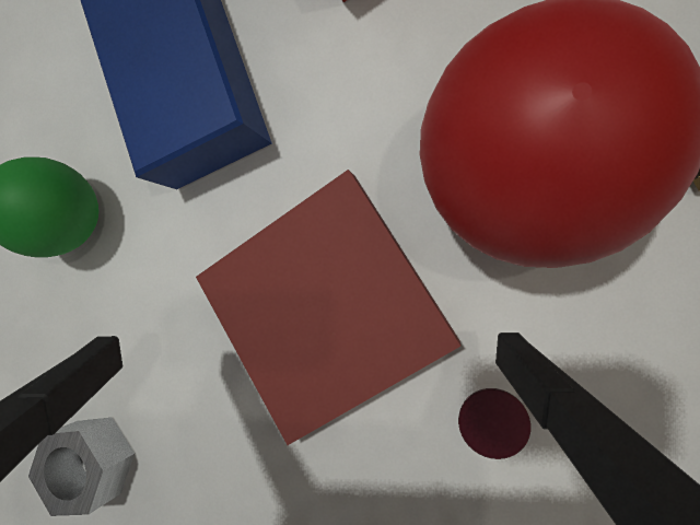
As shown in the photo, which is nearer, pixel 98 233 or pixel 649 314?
pixel 649 314

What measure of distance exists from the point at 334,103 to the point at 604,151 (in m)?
0.106

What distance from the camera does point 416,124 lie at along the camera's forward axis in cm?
15.7

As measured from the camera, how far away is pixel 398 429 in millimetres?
155

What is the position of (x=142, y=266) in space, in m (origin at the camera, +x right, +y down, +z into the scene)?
(-0.088, 0.002, 0.183)

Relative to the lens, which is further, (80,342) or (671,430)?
(80,342)

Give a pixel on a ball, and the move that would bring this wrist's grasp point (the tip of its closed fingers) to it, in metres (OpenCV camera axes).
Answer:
(563,132), offset (0.053, -0.050, -0.039)

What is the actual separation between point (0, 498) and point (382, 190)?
22.4cm

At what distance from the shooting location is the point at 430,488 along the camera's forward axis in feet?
0.499

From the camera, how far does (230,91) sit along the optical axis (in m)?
0.147

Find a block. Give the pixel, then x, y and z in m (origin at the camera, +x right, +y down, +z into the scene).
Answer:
[176,86], at (-0.061, -0.062, 0.151)

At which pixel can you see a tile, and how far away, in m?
(325, 308), 0.153 m

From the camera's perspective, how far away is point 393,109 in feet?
0.521

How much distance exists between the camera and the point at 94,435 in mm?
172

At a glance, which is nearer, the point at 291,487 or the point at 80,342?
the point at 291,487

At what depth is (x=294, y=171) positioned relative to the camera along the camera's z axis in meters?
0.168

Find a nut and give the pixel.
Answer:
(68, 470)

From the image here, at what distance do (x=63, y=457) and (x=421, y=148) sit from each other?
191mm

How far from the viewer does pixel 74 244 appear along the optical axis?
172 millimetres

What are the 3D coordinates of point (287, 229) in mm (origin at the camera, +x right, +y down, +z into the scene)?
(-23, -12, 157)

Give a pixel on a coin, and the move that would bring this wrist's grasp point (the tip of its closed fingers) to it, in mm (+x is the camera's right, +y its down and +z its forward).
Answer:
(494, 423), offset (60, 30, 22)

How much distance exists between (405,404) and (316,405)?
3.2cm
